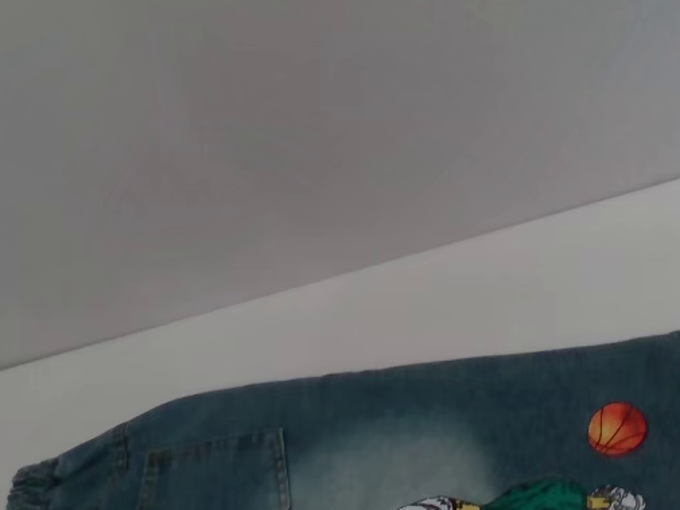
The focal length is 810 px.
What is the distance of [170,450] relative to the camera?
0.547 meters

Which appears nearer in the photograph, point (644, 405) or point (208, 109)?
point (644, 405)

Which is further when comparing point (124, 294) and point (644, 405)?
point (124, 294)

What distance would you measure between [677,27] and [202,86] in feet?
0.860

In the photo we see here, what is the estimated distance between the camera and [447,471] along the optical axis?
0.416 m

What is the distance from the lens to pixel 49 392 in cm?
73.3

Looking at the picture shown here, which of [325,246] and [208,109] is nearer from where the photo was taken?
[208,109]

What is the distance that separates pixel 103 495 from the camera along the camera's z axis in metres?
0.552

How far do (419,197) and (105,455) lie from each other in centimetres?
28.7

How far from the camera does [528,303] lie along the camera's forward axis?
48.1 cm

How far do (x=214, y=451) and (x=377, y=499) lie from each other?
0.456 feet

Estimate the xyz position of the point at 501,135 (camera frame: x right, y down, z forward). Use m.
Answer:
(0.094, -0.070, 0.479)

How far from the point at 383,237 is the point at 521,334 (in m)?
0.139

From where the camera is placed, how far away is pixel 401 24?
17.04 inches

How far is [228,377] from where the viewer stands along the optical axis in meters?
0.600

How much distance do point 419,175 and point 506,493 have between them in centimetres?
20.9

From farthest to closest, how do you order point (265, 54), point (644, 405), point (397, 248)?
point (397, 248) → point (265, 54) → point (644, 405)

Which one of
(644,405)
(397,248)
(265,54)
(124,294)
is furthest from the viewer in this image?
(124,294)

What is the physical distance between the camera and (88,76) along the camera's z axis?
503 mm

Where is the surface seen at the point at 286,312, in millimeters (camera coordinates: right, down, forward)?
(-41, 44, 618)

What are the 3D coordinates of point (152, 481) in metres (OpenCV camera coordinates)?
(-0.124, 0.149, 0.536)

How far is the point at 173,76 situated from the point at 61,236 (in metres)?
0.205

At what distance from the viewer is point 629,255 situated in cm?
46.5
